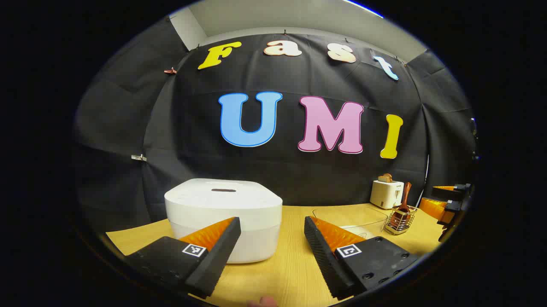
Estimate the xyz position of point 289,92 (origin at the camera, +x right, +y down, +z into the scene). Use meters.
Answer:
(0.082, -0.364, 0.602)

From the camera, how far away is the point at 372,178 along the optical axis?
2.095ft

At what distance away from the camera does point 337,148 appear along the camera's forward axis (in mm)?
623

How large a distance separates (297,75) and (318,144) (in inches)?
16.85

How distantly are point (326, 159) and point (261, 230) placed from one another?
54.1cm

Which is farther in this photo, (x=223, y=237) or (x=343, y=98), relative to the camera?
(x=343, y=98)

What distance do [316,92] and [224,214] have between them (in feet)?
2.256

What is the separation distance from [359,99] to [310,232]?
77.5cm

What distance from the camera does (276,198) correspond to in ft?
0.858

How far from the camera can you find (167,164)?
0.617m

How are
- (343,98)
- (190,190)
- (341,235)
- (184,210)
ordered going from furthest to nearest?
(343,98)
(190,190)
(184,210)
(341,235)

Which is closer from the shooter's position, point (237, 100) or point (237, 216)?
point (237, 216)

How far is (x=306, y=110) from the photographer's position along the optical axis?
1.975ft

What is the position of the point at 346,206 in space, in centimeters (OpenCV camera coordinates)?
(42.1, 32.0, 66.4)

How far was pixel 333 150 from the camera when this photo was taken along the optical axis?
0.630 metres

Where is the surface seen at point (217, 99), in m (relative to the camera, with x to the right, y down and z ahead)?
(-0.292, -0.344, 0.617)

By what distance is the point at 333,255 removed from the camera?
61 mm

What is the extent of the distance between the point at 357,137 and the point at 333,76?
40.6 centimetres

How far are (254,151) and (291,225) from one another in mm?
411

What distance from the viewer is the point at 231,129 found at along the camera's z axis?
0.628 metres

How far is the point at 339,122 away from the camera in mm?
592

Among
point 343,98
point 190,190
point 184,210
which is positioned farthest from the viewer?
point 343,98
